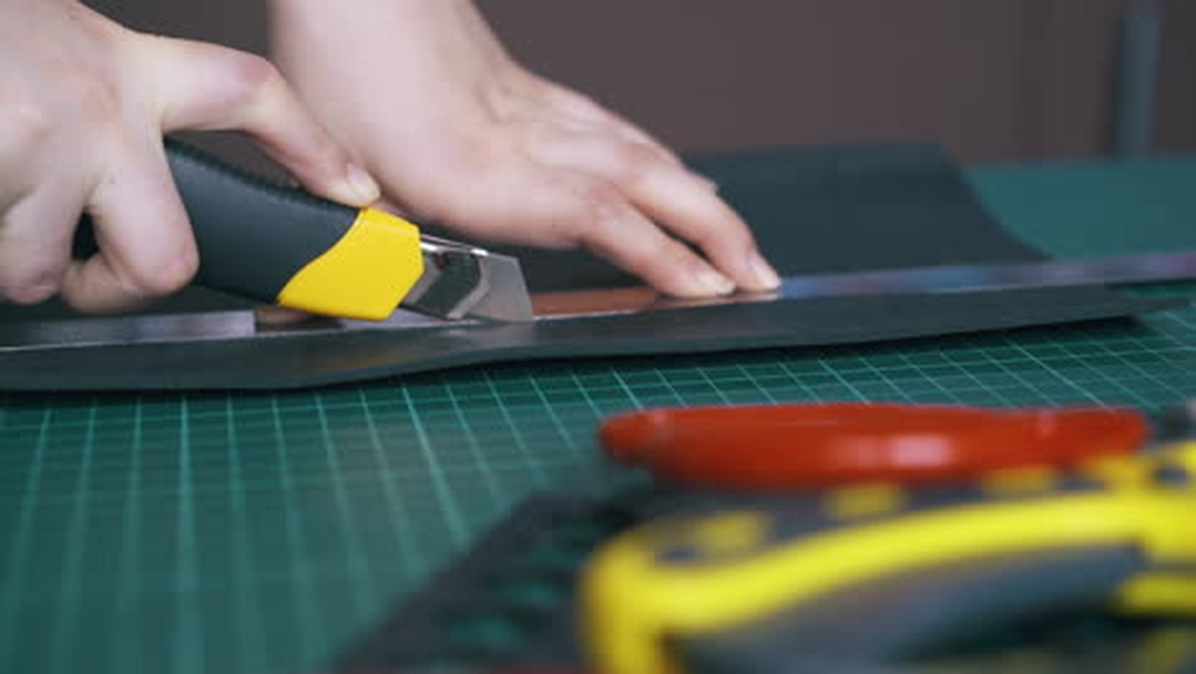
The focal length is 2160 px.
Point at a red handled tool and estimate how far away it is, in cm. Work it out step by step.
Pixel: (862, 440)
Opposite edges: (606, 445), (1143, 435)
Size in the image = sqrt((1143 - 606)**2 + (445 - 435)**2) = 537 px
Physical size ~ 10.9 cm
Depth = focal length * physical size / size in the image = 2160 * 10.9 / 537 = 43.8 cm
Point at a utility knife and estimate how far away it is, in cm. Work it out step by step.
Pixel: (325, 254)
Opposite edges: (85, 218), (530, 305)
Size in the image = sqrt((530 - 85)**2 + (305 - 218)**2) = 453 px
Physical size ~ 12.8 cm
Depth = focal length * physical size / size in the image = 2160 * 12.8 / 453 = 61.0 cm
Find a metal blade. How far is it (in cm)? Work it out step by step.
Pixel: (468, 284)
Opposite edges: (422, 277), (530, 299)
Size in the image = sqrt((530 - 422)**2 + (299 - 277)**2) = 110 px
Physical size ~ 3.2 cm
Depth = focal length * physical size / size in the image = 2160 * 3.2 / 110 = 62.8 cm
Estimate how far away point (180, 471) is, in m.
0.53
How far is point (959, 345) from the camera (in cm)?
62.7
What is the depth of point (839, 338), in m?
0.61
